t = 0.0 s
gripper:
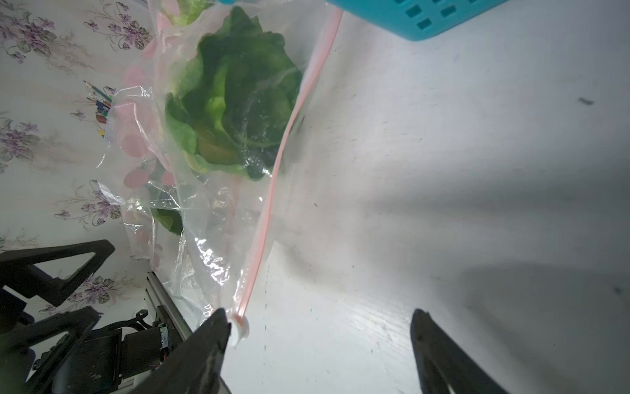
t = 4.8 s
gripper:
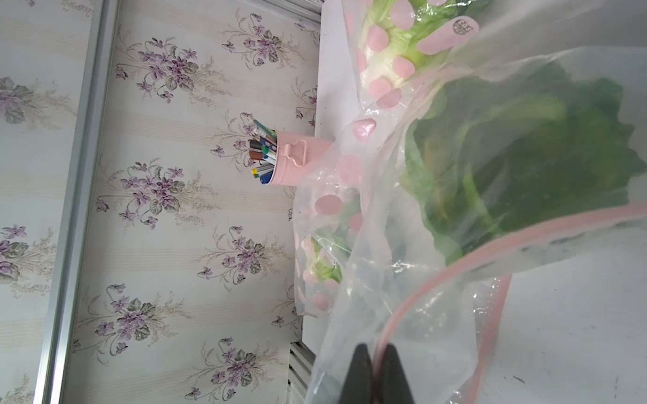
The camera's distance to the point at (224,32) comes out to 0.708 meters.
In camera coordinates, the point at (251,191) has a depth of 0.721 meters.
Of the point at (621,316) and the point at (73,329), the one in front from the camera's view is the point at (621,316).
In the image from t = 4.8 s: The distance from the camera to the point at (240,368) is 0.701 meters.
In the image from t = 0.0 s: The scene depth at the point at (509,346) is 0.094 meters.
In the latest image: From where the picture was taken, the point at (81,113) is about 0.585 meters away.
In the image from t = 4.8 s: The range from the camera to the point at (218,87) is 0.703 meters.
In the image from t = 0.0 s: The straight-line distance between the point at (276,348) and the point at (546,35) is 0.258 meters.
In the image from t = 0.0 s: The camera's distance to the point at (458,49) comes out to 0.115 meters.
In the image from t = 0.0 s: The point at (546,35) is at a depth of 0.092 meters.
